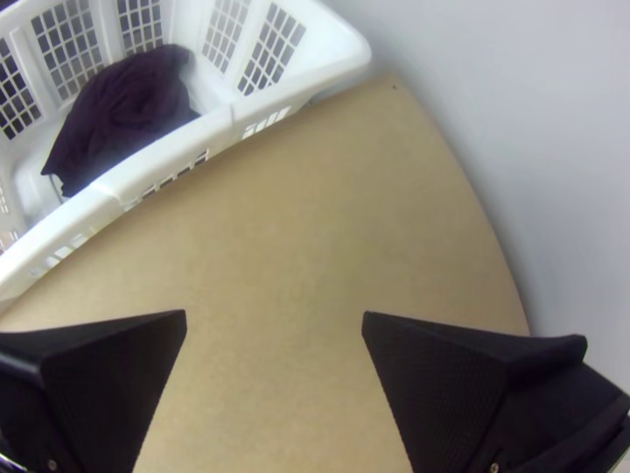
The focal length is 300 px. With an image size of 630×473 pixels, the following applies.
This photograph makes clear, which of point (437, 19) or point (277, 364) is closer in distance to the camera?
point (277, 364)

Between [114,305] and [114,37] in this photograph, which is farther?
[114,37]

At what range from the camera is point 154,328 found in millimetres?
76

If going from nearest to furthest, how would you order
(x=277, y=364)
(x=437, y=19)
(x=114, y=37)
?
(x=277, y=364) < (x=114, y=37) < (x=437, y=19)

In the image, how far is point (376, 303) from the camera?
28.6 cm

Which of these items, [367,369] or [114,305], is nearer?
[114,305]

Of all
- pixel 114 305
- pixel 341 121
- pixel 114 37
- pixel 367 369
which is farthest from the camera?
pixel 114 37

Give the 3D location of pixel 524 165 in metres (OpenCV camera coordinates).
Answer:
(0.402, -0.133, 0.460)

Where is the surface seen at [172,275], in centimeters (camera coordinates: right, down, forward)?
(-10.7, 2.9, 20.8)

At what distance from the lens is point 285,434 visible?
0.22 metres

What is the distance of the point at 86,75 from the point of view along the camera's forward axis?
36.7 centimetres

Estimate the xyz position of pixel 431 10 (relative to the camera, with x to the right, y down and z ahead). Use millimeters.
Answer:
(235, -414, 415)

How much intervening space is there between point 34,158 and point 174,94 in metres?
0.29

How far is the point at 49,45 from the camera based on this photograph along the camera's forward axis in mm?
258

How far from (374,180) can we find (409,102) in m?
0.16

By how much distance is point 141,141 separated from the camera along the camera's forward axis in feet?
1.30

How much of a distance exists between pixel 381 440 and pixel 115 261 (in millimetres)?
306

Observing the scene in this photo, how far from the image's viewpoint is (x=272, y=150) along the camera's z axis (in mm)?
266

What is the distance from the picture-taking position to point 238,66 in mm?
457

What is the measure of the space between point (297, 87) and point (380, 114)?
136 millimetres

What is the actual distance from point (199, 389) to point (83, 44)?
54.6 centimetres

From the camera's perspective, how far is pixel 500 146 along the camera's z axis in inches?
19.02

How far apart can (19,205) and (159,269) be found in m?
0.41
